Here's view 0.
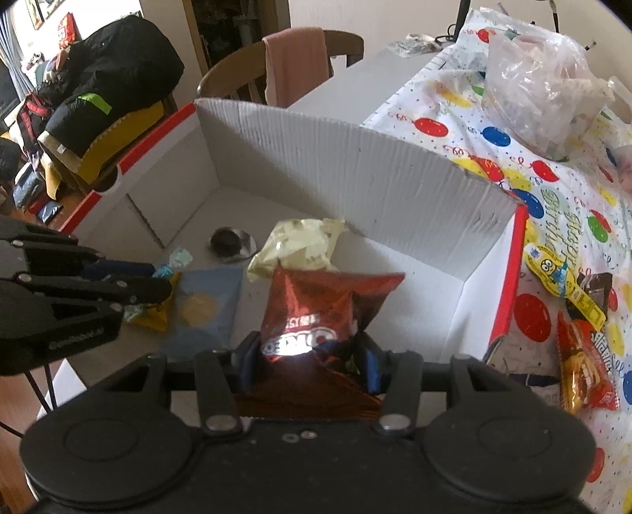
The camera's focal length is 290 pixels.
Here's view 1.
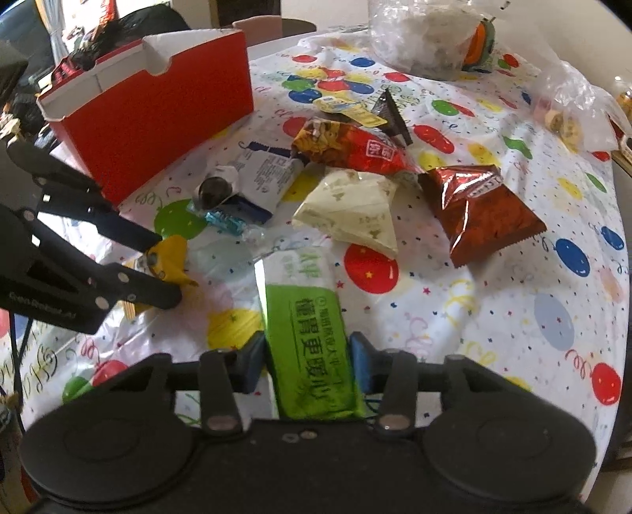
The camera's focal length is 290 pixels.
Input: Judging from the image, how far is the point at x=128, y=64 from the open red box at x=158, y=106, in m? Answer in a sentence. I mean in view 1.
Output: The real-world distance between the point at x=128, y=64 and the open red box at x=158, y=106 is approximately 0.284 metres.
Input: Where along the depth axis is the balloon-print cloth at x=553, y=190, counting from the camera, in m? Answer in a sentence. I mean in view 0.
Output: The image puts the balloon-print cloth at x=553, y=190 at a depth of 0.284 metres.
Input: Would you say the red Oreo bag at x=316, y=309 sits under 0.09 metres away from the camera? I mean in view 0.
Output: No.
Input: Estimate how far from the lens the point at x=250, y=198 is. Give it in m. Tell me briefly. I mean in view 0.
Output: The point at x=250, y=198 sits 0.293 metres from the camera.
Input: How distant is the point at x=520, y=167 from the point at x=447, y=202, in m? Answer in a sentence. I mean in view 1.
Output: The Euclidean distance from the point at x=447, y=202 to the point at x=520, y=167 measures 0.183 metres.
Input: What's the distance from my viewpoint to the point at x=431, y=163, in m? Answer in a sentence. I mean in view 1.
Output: The camera is separated from the point at x=431, y=163 by 0.261 metres.
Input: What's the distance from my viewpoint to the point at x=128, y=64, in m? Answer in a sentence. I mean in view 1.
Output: From where the picture was taken, the point at x=128, y=64 is about 0.333 metres away.
